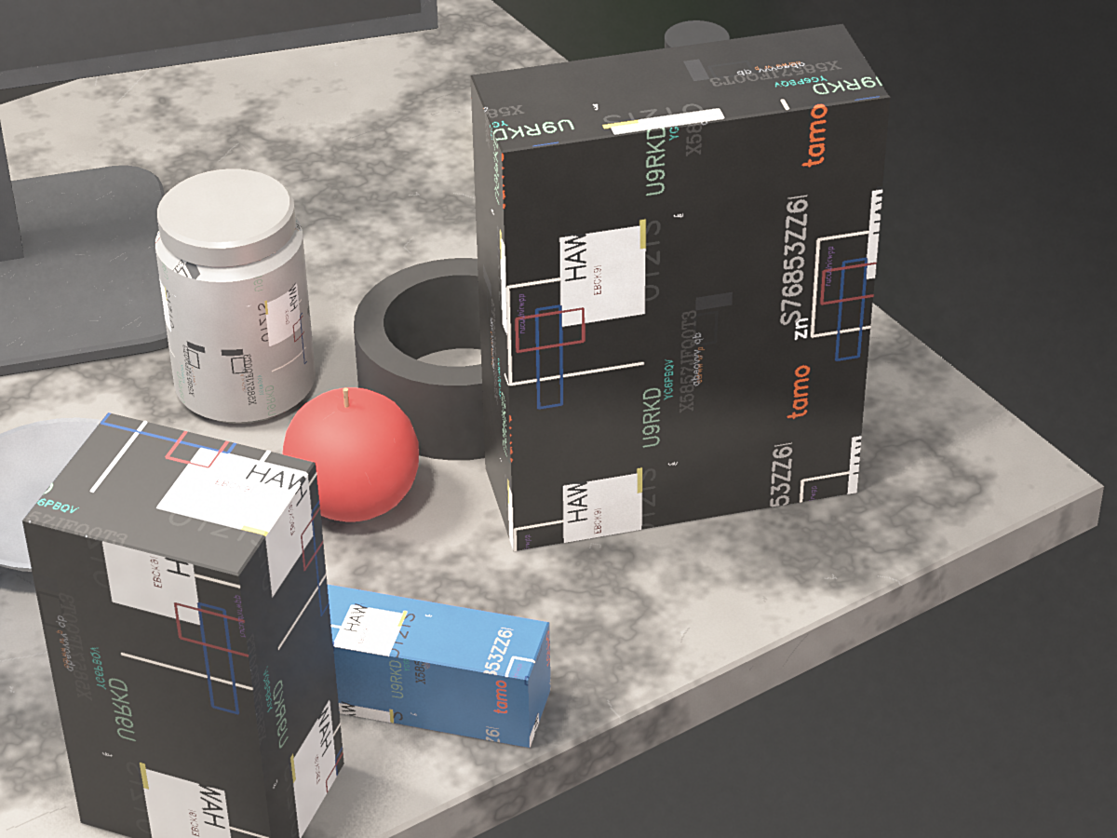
Report the depth value at the jar at x=235, y=295. Report lengths in centimeters. Answer in JSON.
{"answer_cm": 123.7}
Which sits further from the lens, the point at x=33, y=719 or the box at x=188, y=633? Answer in JSON.
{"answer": "point at x=33, y=719"}
Looking at this photo, is the point at x=519, y=817 farther from the camera than the point at x=706, y=78? Answer in JSON.
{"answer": true}
Estimate how far from the lens the point at x=692, y=754 is. Report lengths in centimeters. Answer in JSON.
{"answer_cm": 227.6}
How far away from the viewer does the point at x=315, y=17 sit in centimeters? Answer in JSON.
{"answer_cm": 133.3}
What distance separates the point at x=388, y=652 from the camera in centimeters? Answer in JSON.
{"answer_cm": 110.6}
